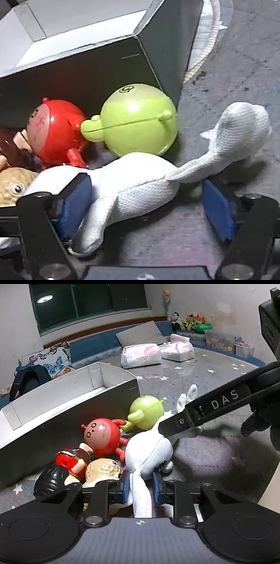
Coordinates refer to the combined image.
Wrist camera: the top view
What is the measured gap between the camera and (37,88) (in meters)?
0.242

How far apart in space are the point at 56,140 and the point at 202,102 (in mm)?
109

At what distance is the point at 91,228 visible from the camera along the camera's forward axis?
0.430ft

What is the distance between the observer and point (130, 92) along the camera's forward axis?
18.2 cm

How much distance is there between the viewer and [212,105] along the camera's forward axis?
0.219 metres

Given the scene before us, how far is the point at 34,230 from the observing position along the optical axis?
76 millimetres

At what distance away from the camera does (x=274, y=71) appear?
0.212 meters

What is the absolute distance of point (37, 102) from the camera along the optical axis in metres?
0.258

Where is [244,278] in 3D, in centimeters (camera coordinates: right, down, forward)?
(2.1, 2.9, 5.6)

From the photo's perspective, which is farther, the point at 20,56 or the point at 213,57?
the point at 20,56

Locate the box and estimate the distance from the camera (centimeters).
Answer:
(62, 84), 23.2 centimeters

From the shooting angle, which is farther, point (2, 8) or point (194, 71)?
point (2, 8)

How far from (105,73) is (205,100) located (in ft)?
0.250

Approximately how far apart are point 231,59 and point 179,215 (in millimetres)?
138

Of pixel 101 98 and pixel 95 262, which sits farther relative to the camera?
pixel 101 98

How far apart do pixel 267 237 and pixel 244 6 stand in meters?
0.275

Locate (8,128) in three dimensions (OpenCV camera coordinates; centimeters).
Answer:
(-14.2, -1.0, 31.5)

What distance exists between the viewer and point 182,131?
0.217 m
